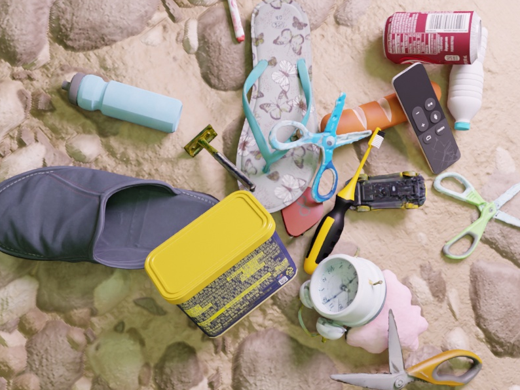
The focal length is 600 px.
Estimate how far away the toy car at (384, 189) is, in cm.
75.3
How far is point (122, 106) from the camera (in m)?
0.664
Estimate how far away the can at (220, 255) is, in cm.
66.2
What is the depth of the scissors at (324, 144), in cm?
70.2
